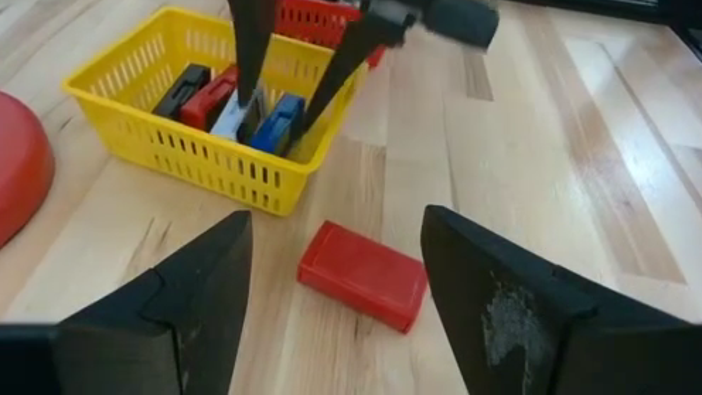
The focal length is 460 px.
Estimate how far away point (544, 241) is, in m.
0.275
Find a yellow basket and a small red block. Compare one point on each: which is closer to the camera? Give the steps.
Yellow basket: at (119, 85), depth ≈ 29.9 cm
Small red block: at (351, 268), depth ≈ 23.2 cm
Compare the depths: 23.2 < 29.9
Answer: small red block
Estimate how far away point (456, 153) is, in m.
0.327
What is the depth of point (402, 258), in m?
0.239
